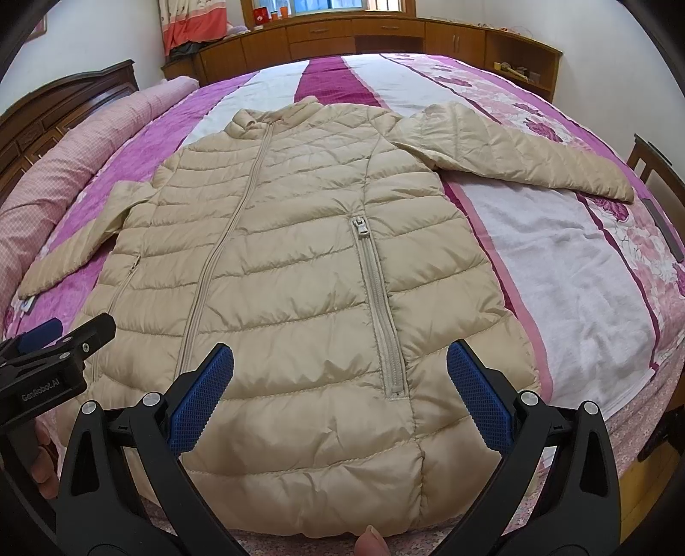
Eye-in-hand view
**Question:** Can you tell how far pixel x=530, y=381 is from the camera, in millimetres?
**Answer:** I'd estimate 110 millimetres.

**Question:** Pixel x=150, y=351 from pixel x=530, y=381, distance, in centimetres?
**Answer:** Around 25.4 centimetres, point to point.

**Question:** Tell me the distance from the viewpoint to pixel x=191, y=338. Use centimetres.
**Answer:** I'd estimate 15.7 centimetres.

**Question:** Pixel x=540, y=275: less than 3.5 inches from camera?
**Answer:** No.

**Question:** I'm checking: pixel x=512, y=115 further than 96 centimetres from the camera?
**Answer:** No.

